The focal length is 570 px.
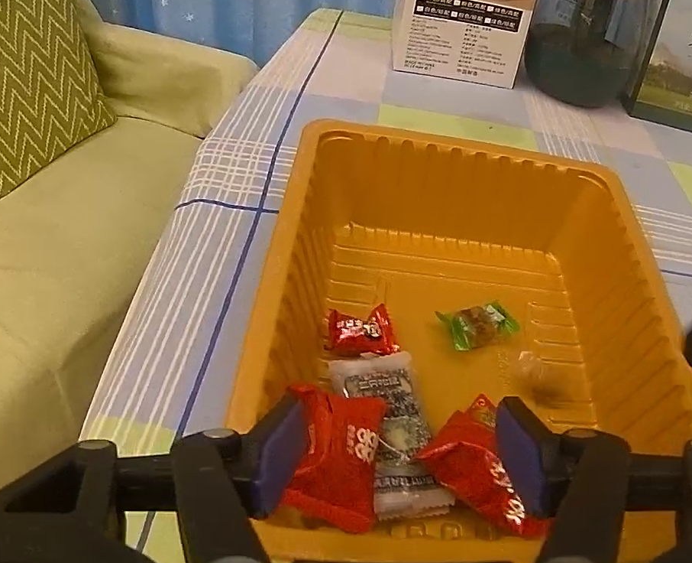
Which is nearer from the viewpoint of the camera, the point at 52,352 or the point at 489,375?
the point at 489,375

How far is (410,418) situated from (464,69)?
1.397 ft

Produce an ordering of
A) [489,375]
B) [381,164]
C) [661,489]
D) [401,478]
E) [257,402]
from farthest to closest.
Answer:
[381,164]
[489,375]
[401,478]
[257,402]
[661,489]

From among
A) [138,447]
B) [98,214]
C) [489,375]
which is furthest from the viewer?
[98,214]

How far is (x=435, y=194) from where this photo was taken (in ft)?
1.207

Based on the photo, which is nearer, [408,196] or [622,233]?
[622,233]

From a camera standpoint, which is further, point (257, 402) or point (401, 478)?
point (401, 478)

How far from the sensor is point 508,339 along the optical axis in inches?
12.88

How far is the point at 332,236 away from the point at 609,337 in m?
0.182

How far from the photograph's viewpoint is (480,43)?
53.8 cm

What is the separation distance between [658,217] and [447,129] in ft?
0.661

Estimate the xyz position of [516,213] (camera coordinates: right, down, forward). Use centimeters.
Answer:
(11.4, -4.6, 37.0)

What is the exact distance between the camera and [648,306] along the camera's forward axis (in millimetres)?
274

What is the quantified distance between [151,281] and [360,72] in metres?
0.333

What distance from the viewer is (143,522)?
0.232m

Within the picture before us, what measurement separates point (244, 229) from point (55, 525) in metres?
0.317

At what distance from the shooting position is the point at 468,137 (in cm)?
48.4

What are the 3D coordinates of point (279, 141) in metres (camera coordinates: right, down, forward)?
(-0.054, -0.112, 0.449)

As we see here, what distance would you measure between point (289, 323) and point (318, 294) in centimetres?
6.1

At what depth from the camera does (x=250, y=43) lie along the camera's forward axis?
3.533 ft

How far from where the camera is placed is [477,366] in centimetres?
31.2

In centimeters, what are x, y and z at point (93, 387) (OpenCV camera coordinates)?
(-37.3, 15.5, 77.0)

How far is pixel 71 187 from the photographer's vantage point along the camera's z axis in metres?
0.910
